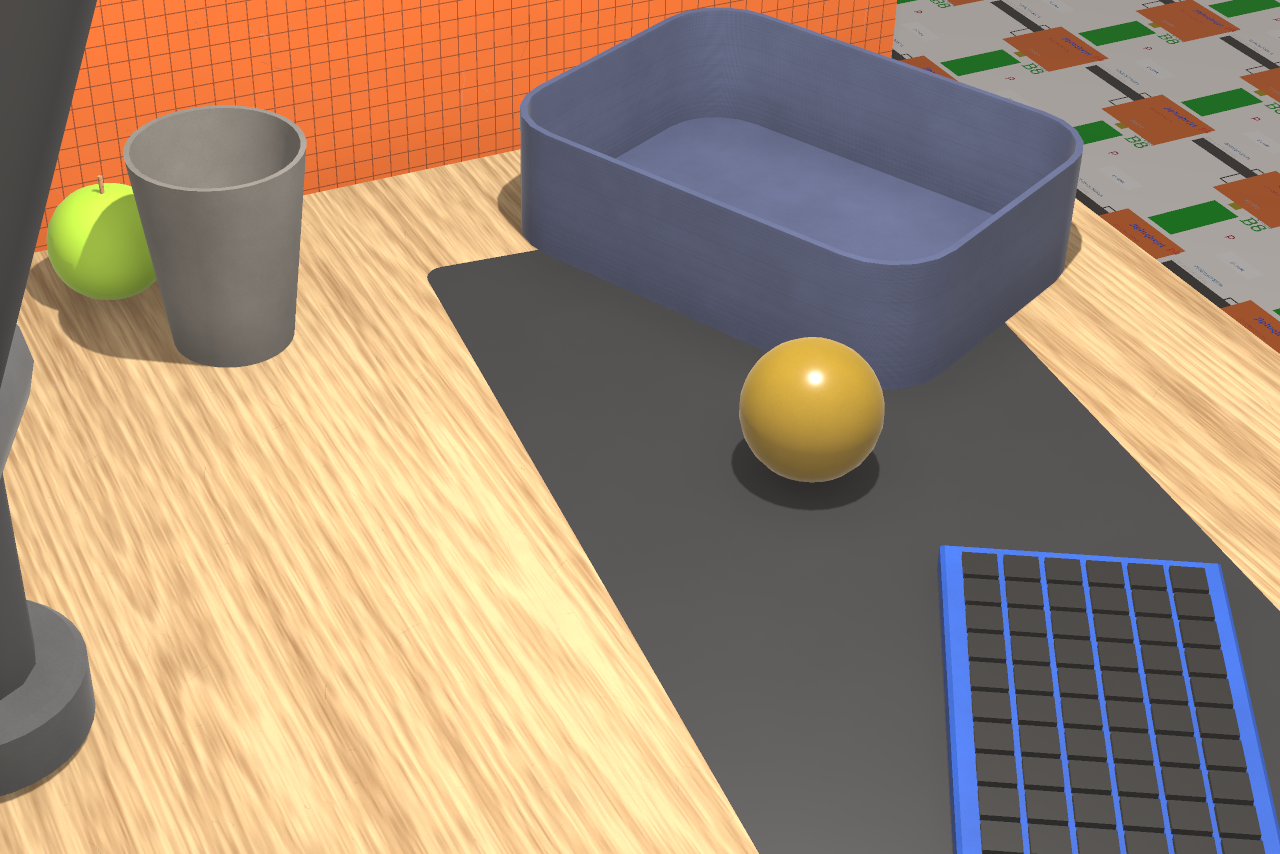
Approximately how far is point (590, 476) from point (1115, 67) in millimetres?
2254

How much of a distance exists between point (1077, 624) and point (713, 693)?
6.52 inches

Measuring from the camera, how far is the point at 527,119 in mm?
1209

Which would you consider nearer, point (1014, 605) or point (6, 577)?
point (6, 577)

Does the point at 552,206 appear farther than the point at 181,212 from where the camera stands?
Yes

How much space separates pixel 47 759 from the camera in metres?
0.88

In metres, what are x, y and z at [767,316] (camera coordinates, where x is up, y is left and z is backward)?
(0.059, -0.068, -1.150)

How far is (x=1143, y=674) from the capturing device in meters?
0.94

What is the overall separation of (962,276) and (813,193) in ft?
0.64

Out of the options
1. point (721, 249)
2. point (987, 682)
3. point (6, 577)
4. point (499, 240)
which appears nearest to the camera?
point (6, 577)

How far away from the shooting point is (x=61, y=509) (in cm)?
103.7

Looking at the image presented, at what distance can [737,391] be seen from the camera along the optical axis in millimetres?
1131

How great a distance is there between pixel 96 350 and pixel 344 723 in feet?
1.07

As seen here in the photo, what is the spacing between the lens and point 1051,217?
118.8 centimetres

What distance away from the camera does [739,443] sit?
1.09m

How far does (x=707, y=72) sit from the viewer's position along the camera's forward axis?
1.36m

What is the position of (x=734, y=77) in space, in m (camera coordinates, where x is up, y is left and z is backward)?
(0.220, -0.059, -1.358)

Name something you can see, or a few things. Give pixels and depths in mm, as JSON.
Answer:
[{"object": "ball", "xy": [811, 409], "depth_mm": 1022}, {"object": "cup", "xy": [222, 232], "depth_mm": 1079}]
